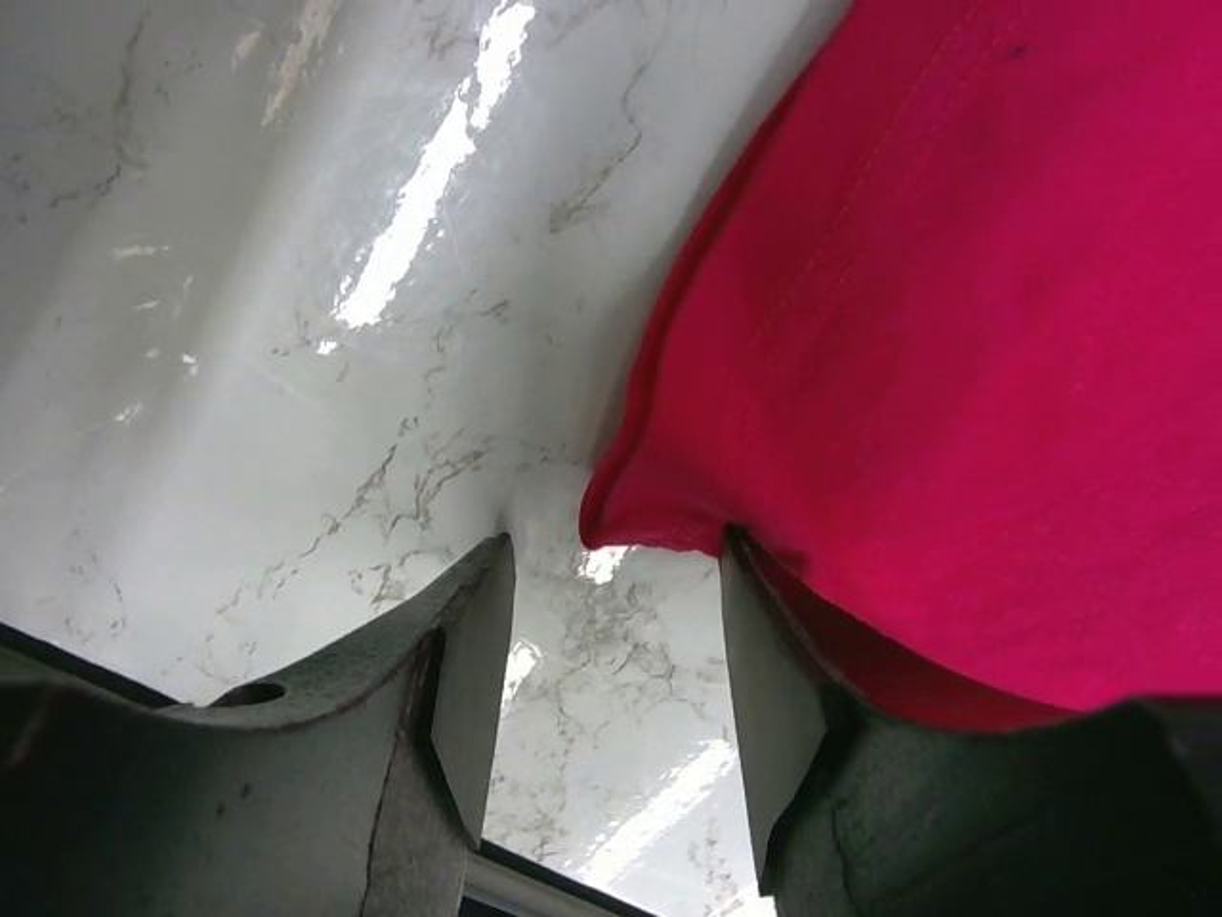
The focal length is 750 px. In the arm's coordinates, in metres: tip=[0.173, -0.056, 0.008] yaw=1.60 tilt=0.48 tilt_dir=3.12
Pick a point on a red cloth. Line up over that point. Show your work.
Red cloth: at (930, 358)
Spot straight below the gripper: (613, 551)
Error right in the picture ≈ 0.057 m
Error up in the picture ≈ 0.040 m
Picture right, in the arm's axes = (cos(yaw), sin(yaw)) = (cos(1.60), sin(1.60)) = (-0.029, 1.000)
Picture up, in the arm's axes = (-sin(yaw), cos(yaw)) = (-1.000, -0.029)
Move = error right · picture right + error up · picture up = 0.057 · (-0.029, 1.000) + 0.040 · (-1.000, -0.029) = (-0.042, 0.056) m
Target = tip + move = (0.173, -0.056) + (-0.042, 0.056) = (0.131, 0.000) m
Length of the move = √((-0.042)² + 0.056²) = 0.070 m
Lined up already (within 0.02 m)? 0.070 ≥ 0.02, so no
